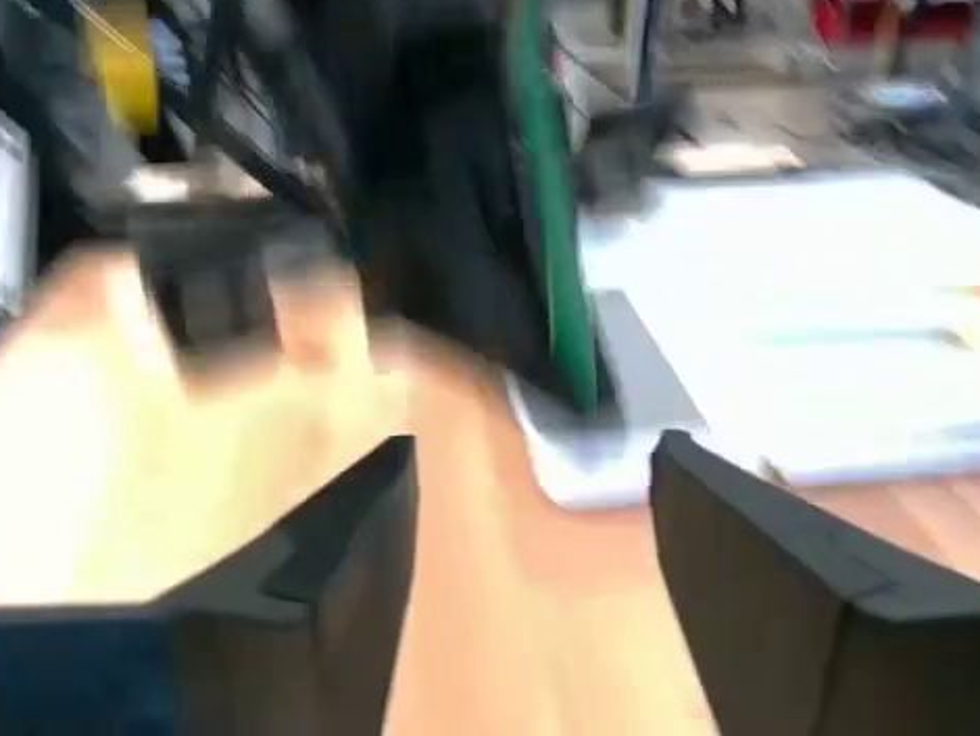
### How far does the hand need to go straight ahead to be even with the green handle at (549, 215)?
3.7 in in the pointing direction.

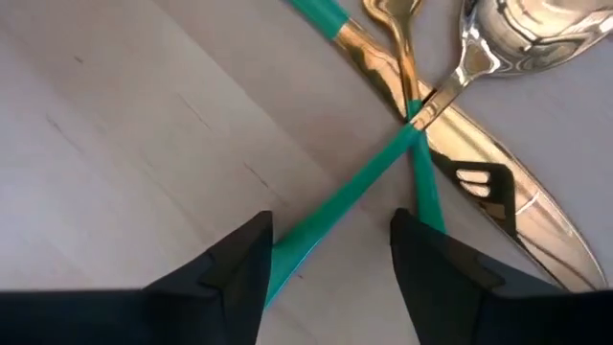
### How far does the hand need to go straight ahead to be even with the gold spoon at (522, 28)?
0.5 in in the pointing direction.

